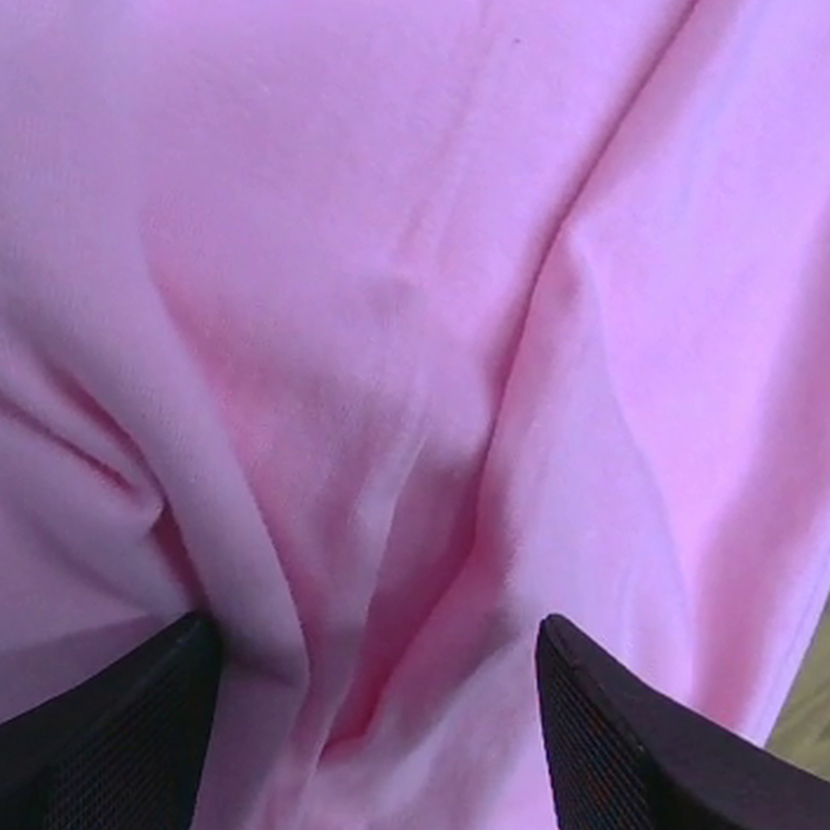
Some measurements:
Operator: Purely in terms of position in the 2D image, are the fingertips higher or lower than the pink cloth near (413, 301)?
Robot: Lower
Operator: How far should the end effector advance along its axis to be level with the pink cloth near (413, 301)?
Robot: About 5 centimeters
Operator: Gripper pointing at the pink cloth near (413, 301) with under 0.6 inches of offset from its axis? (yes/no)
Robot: No
